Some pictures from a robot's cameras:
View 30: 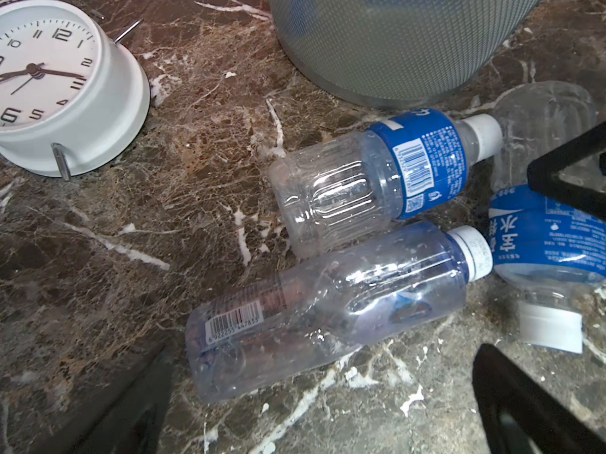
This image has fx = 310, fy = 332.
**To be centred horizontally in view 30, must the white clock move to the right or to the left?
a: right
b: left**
a

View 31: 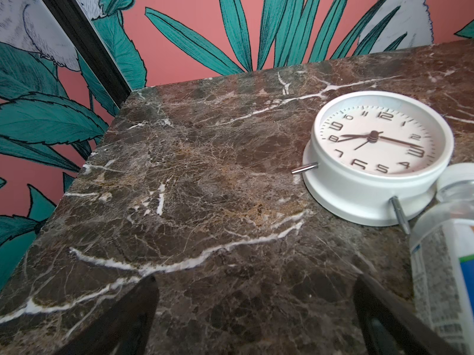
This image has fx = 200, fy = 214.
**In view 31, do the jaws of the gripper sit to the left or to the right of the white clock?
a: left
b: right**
a

